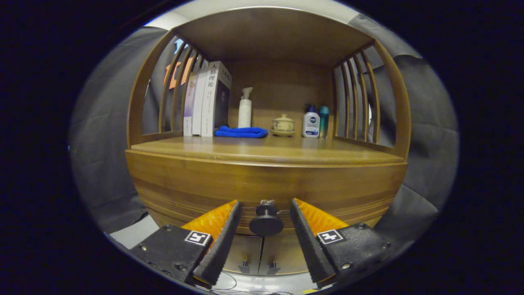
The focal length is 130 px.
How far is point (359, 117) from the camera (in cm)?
30.8
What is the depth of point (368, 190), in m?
0.152
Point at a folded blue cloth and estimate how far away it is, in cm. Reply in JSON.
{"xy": [241, 132], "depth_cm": 35.6}
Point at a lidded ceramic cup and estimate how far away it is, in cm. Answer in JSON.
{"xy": [283, 125], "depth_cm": 41.0}
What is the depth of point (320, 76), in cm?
43.8
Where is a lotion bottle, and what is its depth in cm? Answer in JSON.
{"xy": [311, 121], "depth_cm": 43.6}
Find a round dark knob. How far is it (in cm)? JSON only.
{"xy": [266, 223], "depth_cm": 11.3}
